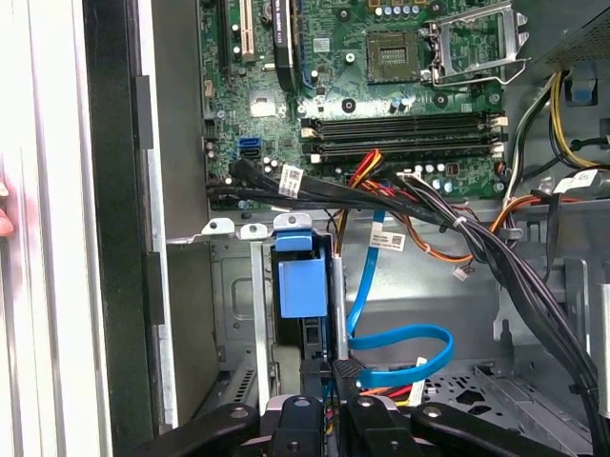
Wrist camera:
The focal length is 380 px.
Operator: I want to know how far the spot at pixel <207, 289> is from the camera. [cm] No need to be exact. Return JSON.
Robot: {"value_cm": 31}
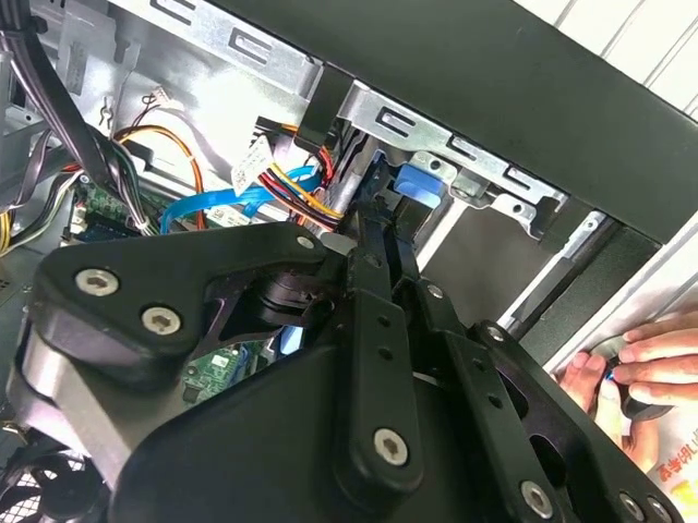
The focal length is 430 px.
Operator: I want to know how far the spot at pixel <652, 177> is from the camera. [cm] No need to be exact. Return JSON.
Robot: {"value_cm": 14}
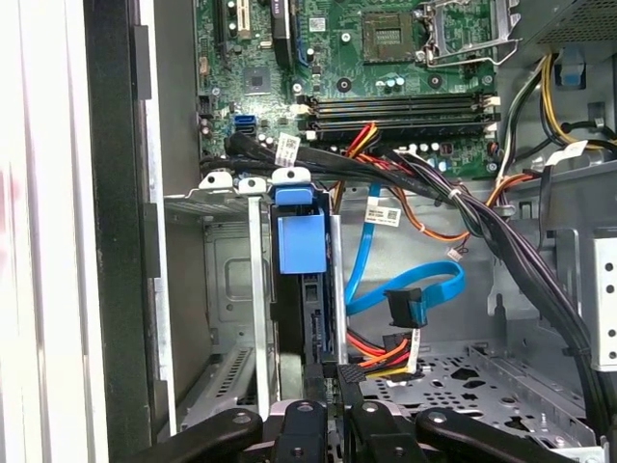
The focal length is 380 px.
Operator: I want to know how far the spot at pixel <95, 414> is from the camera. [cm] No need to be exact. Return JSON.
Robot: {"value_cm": 33}
